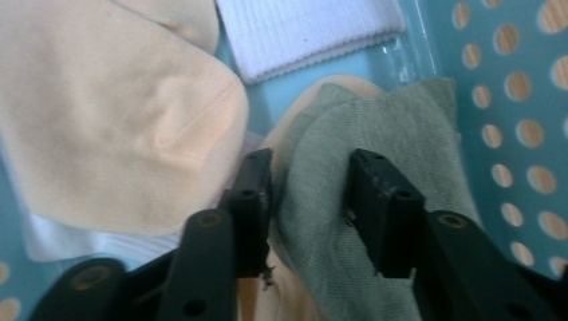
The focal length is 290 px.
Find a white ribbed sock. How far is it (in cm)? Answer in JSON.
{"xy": [302, 26], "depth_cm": 11.8}
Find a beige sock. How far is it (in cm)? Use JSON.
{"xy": [121, 114], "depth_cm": 11.0}
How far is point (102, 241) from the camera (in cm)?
12.3
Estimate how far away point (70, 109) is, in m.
0.104
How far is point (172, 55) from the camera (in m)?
0.107
